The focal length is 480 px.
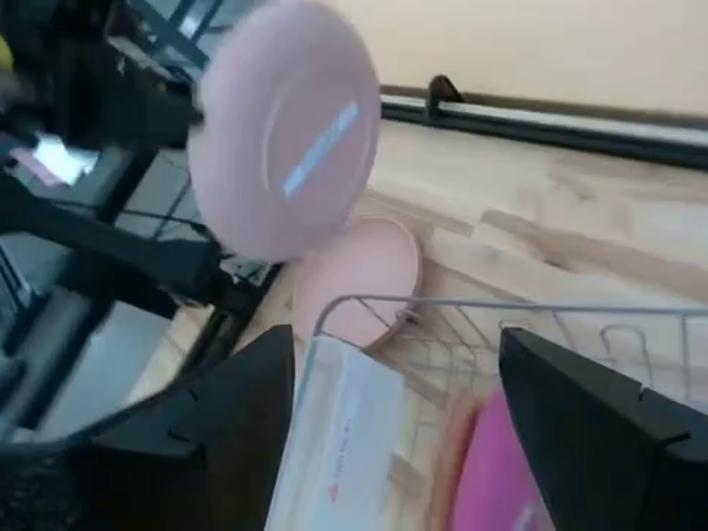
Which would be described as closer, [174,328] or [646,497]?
[646,497]

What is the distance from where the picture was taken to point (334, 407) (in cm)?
42.0

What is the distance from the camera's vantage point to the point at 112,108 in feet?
0.94

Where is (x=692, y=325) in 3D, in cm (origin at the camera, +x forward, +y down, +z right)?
(42.1, 5.4, 30.3)

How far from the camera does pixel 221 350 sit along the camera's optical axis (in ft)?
2.46

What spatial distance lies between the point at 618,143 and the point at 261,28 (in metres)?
0.41

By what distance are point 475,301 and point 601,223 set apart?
157 millimetres

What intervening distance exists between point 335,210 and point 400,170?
1.129ft

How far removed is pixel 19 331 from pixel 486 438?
103.0 cm

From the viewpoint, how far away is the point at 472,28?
75.3 centimetres

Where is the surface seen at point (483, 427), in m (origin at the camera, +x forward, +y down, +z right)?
(0.324, 0.110, 0.088)

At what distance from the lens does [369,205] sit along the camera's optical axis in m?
0.71

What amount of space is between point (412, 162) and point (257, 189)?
422 millimetres

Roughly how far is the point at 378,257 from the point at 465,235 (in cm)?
12.6

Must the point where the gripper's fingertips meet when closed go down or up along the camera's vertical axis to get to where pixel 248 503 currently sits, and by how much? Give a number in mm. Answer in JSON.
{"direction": "down", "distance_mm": 18}

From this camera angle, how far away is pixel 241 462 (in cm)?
7.0

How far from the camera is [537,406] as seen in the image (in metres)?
0.09

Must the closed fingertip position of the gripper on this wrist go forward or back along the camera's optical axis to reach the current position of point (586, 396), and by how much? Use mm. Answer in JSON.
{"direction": "back", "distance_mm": 36}

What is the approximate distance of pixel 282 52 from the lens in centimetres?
30.3

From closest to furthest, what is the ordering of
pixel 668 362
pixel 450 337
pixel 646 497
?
pixel 646 497 → pixel 668 362 → pixel 450 337

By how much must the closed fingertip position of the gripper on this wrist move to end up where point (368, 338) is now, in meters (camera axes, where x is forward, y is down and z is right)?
(0.501, 0.074, 0.007)

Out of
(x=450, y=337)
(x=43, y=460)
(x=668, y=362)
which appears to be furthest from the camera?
(x=450, y=337)

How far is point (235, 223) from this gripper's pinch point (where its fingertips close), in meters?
0.23

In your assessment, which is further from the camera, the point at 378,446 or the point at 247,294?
the point at 247,294

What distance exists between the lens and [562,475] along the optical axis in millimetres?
80

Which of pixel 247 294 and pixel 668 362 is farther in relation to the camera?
pixel 247 294

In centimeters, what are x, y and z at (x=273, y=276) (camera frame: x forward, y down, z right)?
(76.9, 1.8, -12.9)
